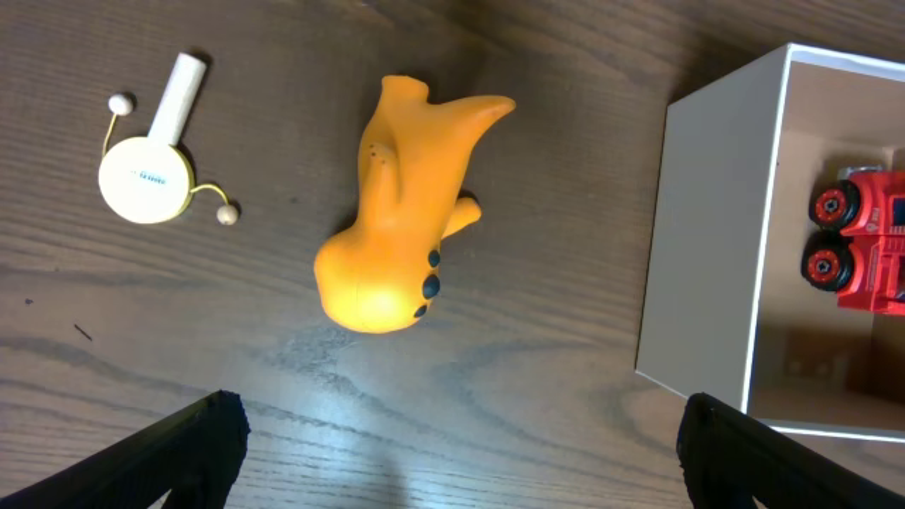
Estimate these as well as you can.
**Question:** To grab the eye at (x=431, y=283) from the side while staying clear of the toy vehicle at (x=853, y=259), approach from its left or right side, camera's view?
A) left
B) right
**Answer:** A

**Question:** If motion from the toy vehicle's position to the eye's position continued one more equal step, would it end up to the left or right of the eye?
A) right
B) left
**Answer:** B

